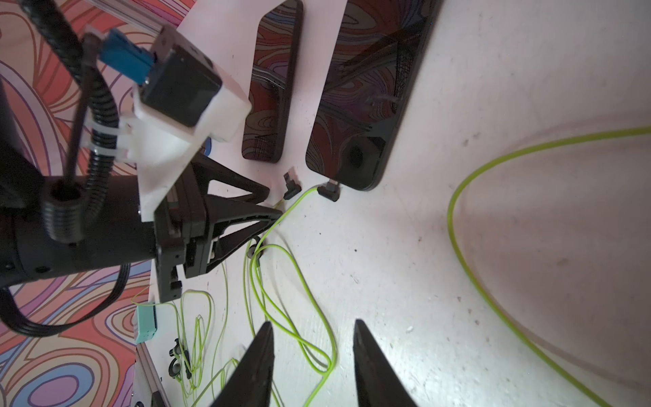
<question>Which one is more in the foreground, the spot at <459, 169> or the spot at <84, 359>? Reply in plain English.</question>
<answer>Looking at the spot at <459, 169> and the spot at <84, 359>, the camera sits closer to the spot at <459, 169>.</answer>
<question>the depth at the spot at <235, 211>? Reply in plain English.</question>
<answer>The range from the camera to the spot at <235, 211> is 18.1 cm.</answer>
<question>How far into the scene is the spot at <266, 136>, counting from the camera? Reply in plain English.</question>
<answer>The spot at <266, 136> is at a depth of 24.3 cm.</answer>
